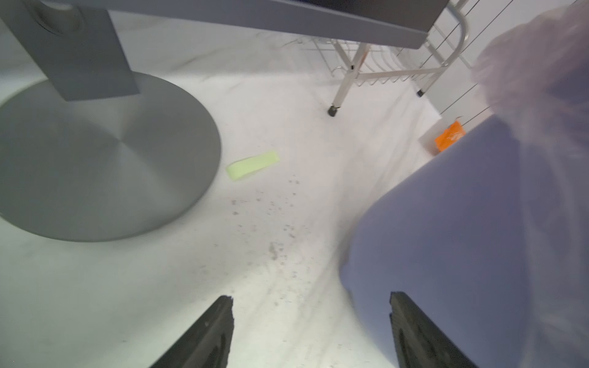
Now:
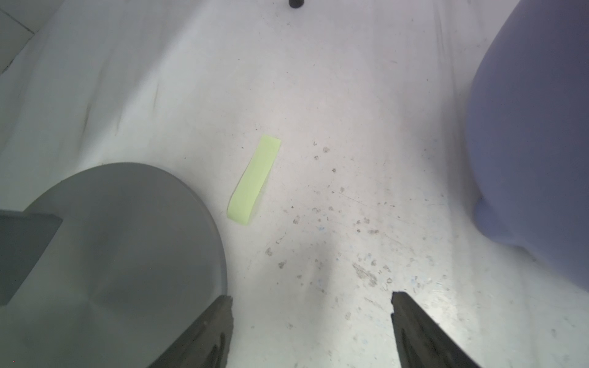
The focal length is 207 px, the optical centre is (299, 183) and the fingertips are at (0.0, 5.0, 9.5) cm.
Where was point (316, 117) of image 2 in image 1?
[303, 165]
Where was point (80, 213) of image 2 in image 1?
[152, 99]
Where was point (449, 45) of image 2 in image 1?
[381, 187]
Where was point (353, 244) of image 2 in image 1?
[278, 233]
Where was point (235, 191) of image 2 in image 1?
[239, 161]
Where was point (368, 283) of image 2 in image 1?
[271, 256]
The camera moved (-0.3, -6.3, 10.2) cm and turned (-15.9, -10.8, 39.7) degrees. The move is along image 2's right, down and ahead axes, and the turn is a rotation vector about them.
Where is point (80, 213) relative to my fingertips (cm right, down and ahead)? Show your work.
Match in image 1: (152, 99)
Lens distortion: small, but non-square pixels can throw off triangulation
Depth: about 16.3 cm
Right of the camera: about -17.4 cm
Down from the camera: about 2.2 cm
From the fingertips = (right, down, depth) - fingertips = (-17.4, 2.2, 16.3) - (0.0, 5.0, 9.5) = (-17.4, -2.8, 6.8) cm
Would the fingertips close on that exact spot? no
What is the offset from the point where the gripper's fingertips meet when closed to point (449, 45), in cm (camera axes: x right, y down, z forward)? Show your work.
Match in image 1: (381, 187)
Lens distortion: small
Without the rotation = (381, 187) rotated by (15.9, 10.8, -39.7) degrees = (395, 52)
Parallax in x = 395 - 449 = -54 px
Pixels from centre = 395 - 299 = 96 px
Depth = (focal length * move right - pixels from centre * move ahead) / parallax = (207 * (-0.3) - 96 * 10.2) / (-54) = (-62.1 - 979.2) / (-54) = -1041.3 / (-54) = 19.3 cm
Right of the camera: about 14.0 cm
Down from the camera: about -12.2 cm
From the fingertips = (right, down, depth) - fingertips = (14.0, -12.2, 19.3) - (0.0, 5.0, 9.5) = (14.0, -17.2, 9.8) cm
Would the fingertips close on that exact spot? no
